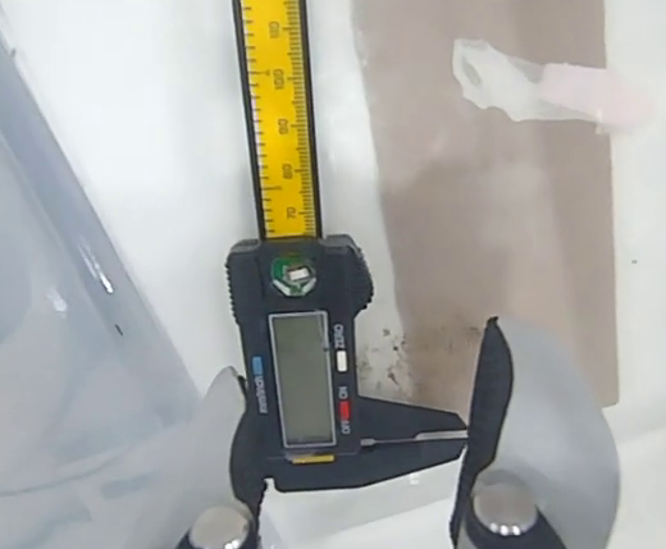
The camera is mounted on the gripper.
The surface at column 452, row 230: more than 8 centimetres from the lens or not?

yes

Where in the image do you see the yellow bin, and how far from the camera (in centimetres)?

not in frame

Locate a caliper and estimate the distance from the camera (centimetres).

column 297, row 374, 15.5 centimetres

